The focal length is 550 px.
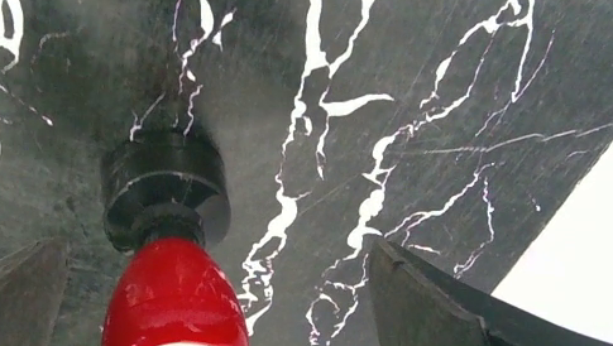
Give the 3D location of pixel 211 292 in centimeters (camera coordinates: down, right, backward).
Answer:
(2.9, -2.3, -12.9)

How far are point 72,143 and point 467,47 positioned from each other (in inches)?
5.07

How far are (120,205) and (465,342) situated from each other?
0.106 m

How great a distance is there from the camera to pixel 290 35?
16.4cm

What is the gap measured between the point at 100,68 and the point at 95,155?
0.031 meters

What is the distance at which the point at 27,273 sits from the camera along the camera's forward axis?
11.3 cm

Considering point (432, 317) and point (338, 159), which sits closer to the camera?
point (432, 317)

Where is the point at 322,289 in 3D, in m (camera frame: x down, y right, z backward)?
(0.050, 0.006, -0.237)

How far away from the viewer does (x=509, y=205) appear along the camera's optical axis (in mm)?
232

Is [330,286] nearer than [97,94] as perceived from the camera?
No

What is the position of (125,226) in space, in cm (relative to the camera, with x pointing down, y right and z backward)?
(1.6, -5.4, -15.9)

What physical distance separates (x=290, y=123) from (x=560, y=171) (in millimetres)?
115

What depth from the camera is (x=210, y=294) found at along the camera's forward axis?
12.8cm

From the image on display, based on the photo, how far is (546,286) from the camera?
27.1 centimetres

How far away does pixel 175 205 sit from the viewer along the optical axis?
0.517ft

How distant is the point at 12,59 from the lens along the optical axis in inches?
5.75

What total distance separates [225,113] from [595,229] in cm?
17.7

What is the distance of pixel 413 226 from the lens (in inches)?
8.90

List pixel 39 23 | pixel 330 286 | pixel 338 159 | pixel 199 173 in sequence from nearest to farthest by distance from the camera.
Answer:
1. pixel 39 23
2. pixel 199 173
3. pixel 338 159
4. pixel 330 286

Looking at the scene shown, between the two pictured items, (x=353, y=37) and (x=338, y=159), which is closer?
(x=353, y=37)

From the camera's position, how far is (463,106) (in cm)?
19.6

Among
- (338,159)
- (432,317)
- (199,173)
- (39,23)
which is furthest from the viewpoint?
(338,159)

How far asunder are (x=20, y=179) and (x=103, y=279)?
54mm
